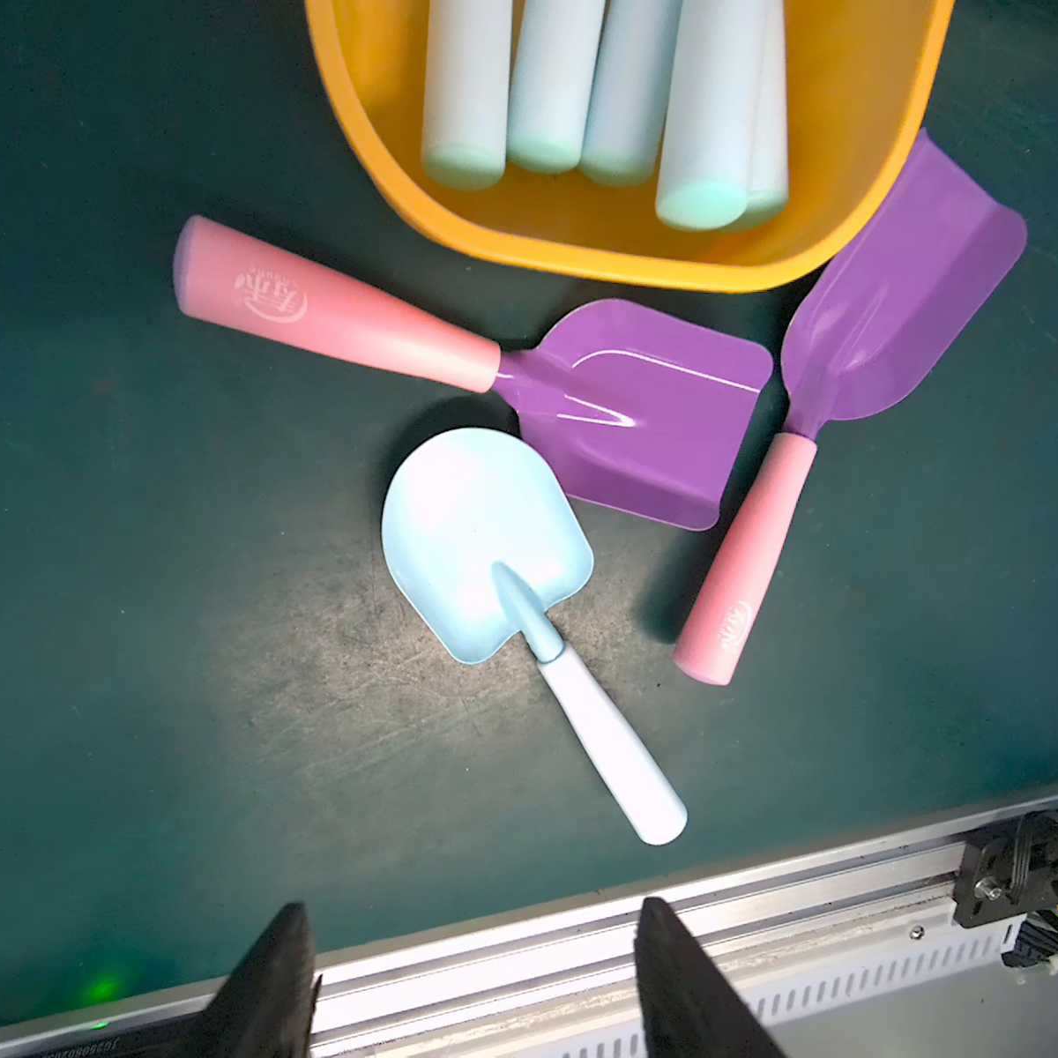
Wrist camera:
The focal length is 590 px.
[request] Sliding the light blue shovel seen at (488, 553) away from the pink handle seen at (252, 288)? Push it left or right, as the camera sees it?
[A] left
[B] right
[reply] [B]
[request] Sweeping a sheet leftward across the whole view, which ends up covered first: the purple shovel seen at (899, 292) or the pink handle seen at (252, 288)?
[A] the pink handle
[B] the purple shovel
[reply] [B]
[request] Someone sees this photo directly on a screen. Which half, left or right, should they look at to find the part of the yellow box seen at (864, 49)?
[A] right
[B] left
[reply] [A]
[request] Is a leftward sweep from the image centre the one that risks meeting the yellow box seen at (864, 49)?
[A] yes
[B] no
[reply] [B]
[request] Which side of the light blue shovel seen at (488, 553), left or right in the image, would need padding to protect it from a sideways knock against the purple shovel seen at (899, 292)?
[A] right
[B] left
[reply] [A]
